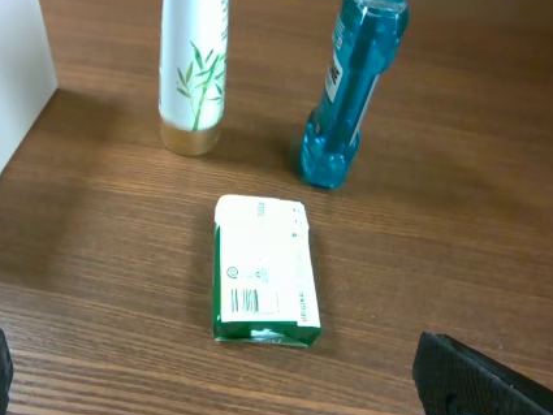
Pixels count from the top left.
Q: How far from the camera would you say the spot at pixel 195,203 is (centimeters)?
A: The spot at pixel 195,203 sits about 29.4 centimeters away.
Q: How far from the camera would you say the spot at pixel 70,228 is (centimeters)?
A: The spot at pixel 70,228 sits about 26.0 centimeters away.
Q: How far from the camera would you say the spot at pixel 540,303 is (centimeters)?
A: The spot at pixel 540,303 sits about 29.1 centimeters away.
Q: How far from the camera would you say the spot at pixel 288,311 is (centimeters)?
A: The spot at pixel 288,311 sits about 22.2 centimeters away.
